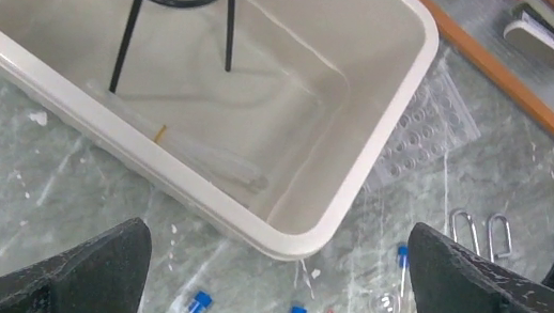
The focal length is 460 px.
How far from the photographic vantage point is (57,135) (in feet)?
1.209

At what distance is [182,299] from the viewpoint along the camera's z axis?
363 mm

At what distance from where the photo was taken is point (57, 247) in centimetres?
34.6

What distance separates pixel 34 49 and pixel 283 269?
27.1 centimetres

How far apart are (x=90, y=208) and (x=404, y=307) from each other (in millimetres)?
289

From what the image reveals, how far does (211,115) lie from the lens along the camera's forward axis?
1.350ft

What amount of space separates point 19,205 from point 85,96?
15.6cm

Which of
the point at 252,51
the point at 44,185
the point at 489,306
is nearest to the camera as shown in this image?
the point at 489,306

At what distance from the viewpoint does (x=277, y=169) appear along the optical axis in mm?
418

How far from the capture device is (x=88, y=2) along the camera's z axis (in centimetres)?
40.3

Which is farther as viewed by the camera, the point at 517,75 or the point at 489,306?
the point at 517,75

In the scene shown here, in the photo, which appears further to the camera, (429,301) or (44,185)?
(44,185)

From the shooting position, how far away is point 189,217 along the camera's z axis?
383 mm

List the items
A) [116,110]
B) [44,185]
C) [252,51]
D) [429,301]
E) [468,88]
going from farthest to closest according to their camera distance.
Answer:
[468,88]
[252,51]
[116,110]
[44,185]
[429,301]

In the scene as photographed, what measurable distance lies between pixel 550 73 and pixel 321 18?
1.169 feet

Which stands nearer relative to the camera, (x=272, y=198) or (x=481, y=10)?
(x=272, y=198)

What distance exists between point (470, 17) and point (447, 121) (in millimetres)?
152

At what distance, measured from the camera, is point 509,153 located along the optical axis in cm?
51.6

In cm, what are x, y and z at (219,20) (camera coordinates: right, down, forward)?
(-5.3, -12.7, 44.0)

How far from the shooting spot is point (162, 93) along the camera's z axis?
40.3cm

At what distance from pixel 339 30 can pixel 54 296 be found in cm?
33.3

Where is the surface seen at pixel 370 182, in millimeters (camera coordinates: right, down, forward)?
(91, 25, 442)

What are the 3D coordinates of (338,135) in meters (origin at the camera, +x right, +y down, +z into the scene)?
(0.049, -0.016, 0.362)
